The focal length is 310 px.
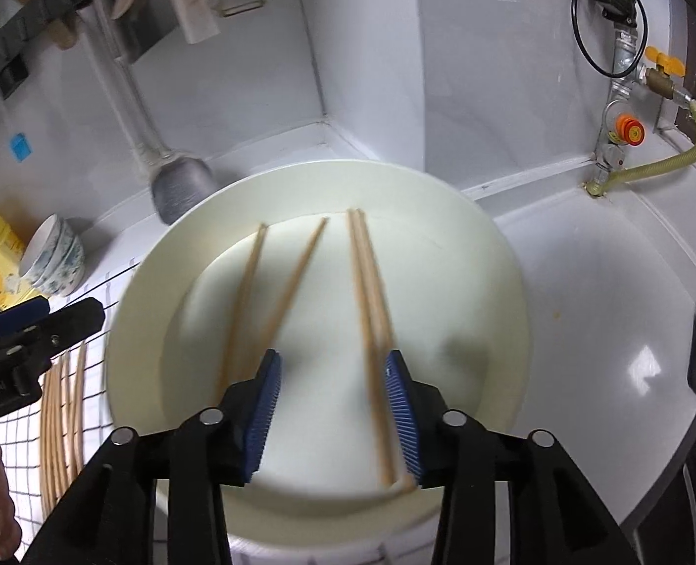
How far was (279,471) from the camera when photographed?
16.2cm

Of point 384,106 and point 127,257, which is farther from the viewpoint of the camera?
point 127,257

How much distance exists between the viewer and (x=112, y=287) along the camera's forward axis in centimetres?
30.4

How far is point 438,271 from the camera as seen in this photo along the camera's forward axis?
9.42 inches

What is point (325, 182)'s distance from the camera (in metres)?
0.273

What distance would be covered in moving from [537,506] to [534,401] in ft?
0.585

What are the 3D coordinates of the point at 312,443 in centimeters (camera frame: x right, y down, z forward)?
(-2.2, 10.1, 17.2)

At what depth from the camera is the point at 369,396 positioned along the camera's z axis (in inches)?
7.35

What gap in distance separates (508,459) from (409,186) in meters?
0.219

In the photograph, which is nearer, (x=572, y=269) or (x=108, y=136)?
(x=572, y=269)

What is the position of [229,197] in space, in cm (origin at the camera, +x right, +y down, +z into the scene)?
(-11.0, -8.0, 26.3)

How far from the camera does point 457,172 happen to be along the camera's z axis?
10.03 inches

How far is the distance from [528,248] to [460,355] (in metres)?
0.160

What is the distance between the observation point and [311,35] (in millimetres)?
316

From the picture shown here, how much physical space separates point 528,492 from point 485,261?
0.172 metres

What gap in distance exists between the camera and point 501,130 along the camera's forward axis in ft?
0.772

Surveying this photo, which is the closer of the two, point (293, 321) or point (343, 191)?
point (293, 321)

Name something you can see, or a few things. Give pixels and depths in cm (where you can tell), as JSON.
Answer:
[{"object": "basin", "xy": [490, 259], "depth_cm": 19.5}, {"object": "white counter", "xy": [599, 299]}, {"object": "gas hose", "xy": [663, 163]}]
